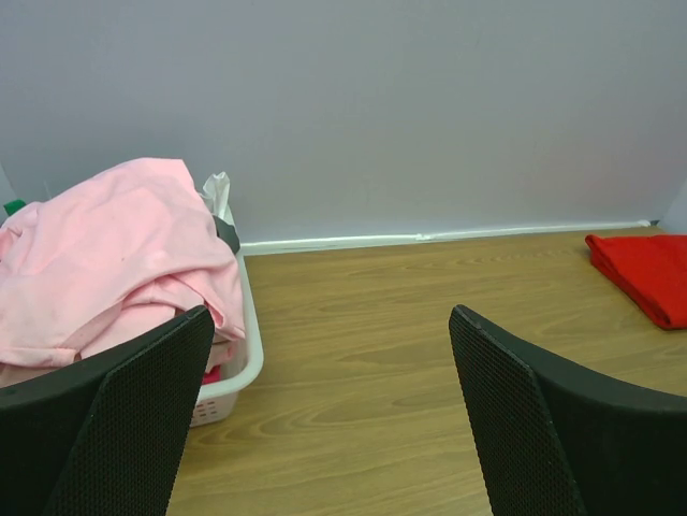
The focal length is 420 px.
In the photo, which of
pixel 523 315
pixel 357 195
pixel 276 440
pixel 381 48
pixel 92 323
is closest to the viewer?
pixel 92 323

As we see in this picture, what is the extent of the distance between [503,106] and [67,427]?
712mm

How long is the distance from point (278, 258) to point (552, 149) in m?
0.511

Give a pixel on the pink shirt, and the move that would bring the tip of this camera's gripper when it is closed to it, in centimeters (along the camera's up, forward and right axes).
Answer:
[107,253], offset (2.8, 22.4, -20.7)

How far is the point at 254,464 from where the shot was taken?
41.9cm

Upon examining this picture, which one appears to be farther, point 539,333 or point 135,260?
point 539,333

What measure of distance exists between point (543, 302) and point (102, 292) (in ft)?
1.958

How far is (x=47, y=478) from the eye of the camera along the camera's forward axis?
0.069m

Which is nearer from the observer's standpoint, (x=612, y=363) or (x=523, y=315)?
(x=612, y=363)

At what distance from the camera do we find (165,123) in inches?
22.08

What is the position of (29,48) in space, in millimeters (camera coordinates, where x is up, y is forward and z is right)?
(244, 476, -362)

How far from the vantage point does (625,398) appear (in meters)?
0.069

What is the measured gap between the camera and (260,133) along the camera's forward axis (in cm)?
60.0

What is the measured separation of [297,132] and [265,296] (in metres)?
0.242

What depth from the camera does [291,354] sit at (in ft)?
1.754

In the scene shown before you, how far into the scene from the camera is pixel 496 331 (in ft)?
0.380

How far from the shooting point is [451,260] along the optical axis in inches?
28.42

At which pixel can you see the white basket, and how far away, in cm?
(249, 360), 39.1 cm

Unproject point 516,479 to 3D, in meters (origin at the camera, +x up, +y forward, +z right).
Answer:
(-0.049, 0.094, 0.039)
